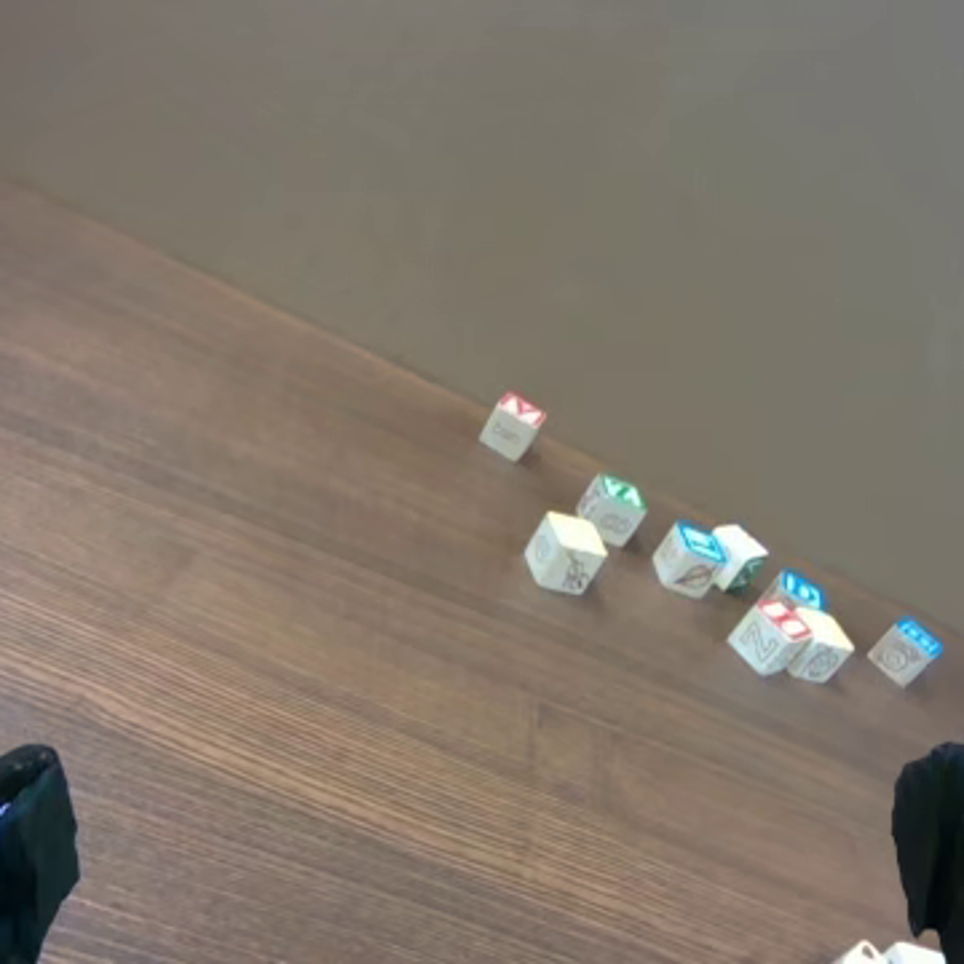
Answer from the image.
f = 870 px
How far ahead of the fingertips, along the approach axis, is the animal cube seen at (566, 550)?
12.8 in

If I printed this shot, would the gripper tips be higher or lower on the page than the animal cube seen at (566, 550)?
lower

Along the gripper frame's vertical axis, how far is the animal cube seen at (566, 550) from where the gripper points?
down: 6.3 in

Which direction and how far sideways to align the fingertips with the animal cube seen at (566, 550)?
right: 1.3 in

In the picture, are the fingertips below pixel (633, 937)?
no

